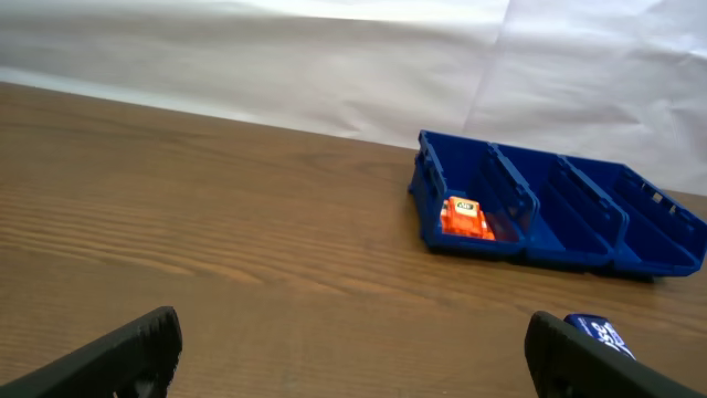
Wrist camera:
viewer distance to the tray @ (552, 210) = 0.469 m
the orange candy @ (466, 217) compared to the point at (175, 110), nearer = the orange candy @ (466, 217)
depth at the point at (215, 226) = 0.368 m
depth at the point at (390, 75) = 0.546 m
the point at (426, 125) range from camera = 0.588 m
